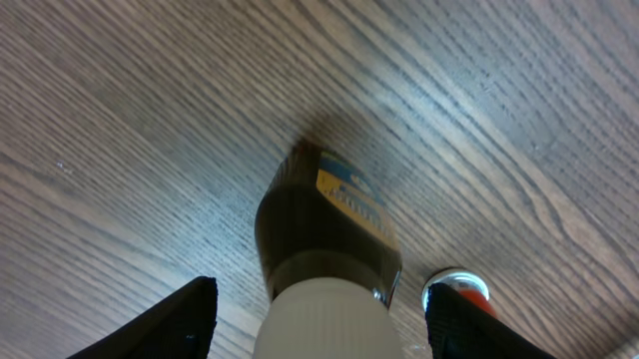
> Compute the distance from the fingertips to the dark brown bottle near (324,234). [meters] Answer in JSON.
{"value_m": 0.02}
